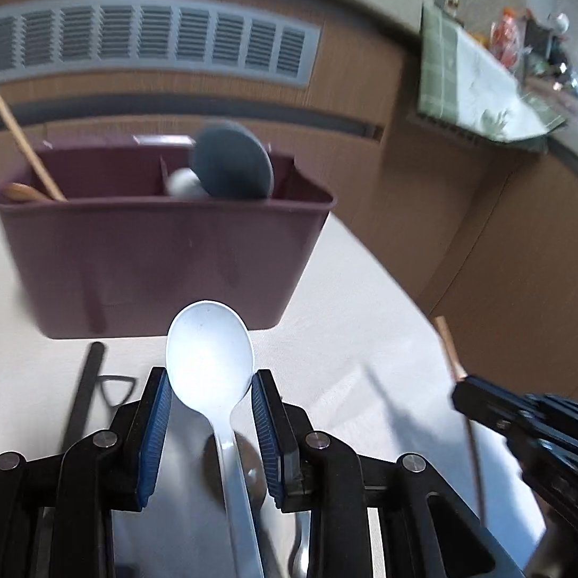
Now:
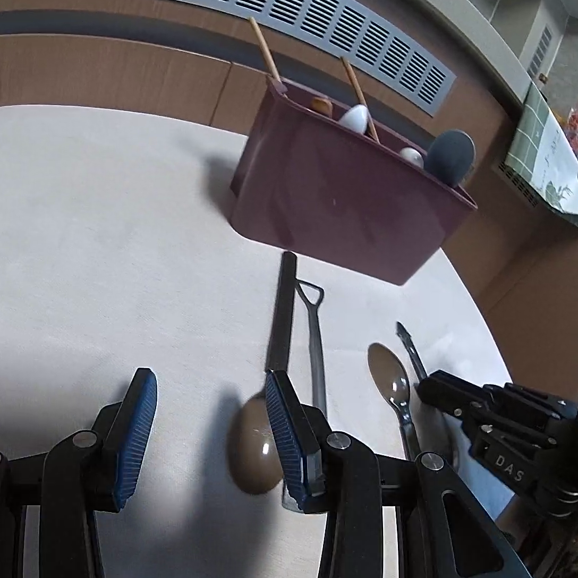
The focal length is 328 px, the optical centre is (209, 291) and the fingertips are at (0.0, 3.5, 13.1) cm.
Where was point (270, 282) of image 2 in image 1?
[66, 391]
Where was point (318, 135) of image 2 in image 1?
[32, 225]
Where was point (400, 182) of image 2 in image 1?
[176, 225]
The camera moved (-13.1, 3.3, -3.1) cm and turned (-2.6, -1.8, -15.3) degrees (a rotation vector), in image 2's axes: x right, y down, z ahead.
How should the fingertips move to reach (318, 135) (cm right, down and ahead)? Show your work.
Same point in image 1: (32, 225)
Lens distortion: too large to triangulate
Depth ≈ 16.8 cm
Right of the camera ≈ 6.4 cm
Down from the camera ≈ -9.1 cm
Offset = (right, down, depth) - fingertips = (6.4, -9.1, 16.8) - (0.0, 3.5, 13.1) = (6.4, -12.6, 3.7) cm
Between the fingers? no
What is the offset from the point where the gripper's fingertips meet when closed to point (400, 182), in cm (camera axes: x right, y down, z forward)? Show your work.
Same point in image 1: (176, 225)
Lens distortion: too large to triangulate
Depth ≈ 18.4 cm
Right of the camera ≈ 12.8 cm
Down from the camera ≈ -7.3 cm
Offset = (right, down, depth) - fingertips = (12.8, -7.3, 18.4) - (0.0, 3.5, 13.1) = (12.8, -10.8, 5.3) cm
Between the fingers? no
